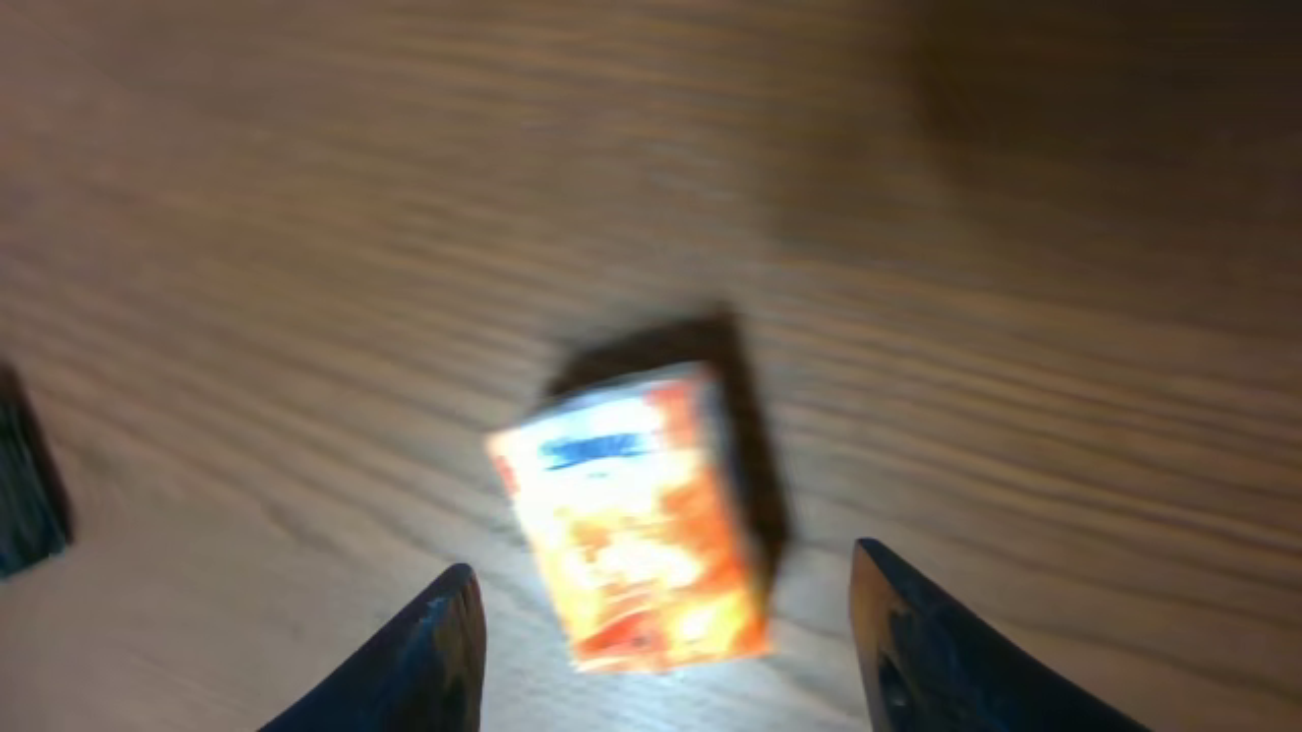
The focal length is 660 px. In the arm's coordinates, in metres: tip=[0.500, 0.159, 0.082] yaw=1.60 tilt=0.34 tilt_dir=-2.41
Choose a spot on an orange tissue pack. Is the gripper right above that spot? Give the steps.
Orange tissue pack: pixel (613, 464)
Spot straight below the gripper: (702, 472)
Gap right in the picture: about -0.021 m
Gap up in the picture: about 0.001 m
Picture right, in the arm's axes = (cos(yaw), sin(yaw)) = (cos(1.60), sin(1.60)) = (-0.029, 1.000)
Picture up, in the arm's axes = (-sin(yaw), cos(yaw)) = (-1.000, -0.029)
Move = gap right * picture right + gap up * picture up = -0.021 * (-0.029, 1.000) + 0.001 * (-1.000, -0.029) = (0.000, -0.021) m
Goal = tip + move = (0.500, 0.159) + (0.000, -0.021) = (0.500, 0.138) m
Length of the move = sqrt(0.000^2 + (-0.021)^2) = 0.021 m
Lined up (within 0.02 m)? 0.021 >= 0.02, so no
